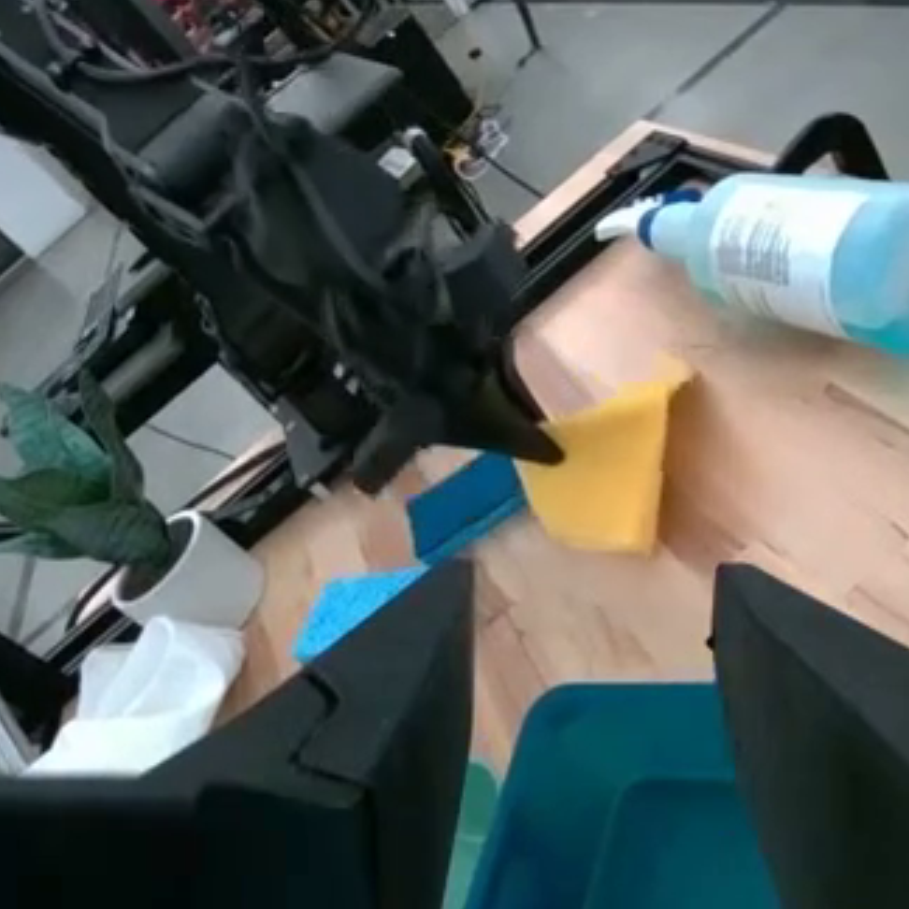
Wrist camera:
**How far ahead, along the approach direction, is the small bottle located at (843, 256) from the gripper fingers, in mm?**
373 mm.

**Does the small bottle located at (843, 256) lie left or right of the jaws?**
Right.

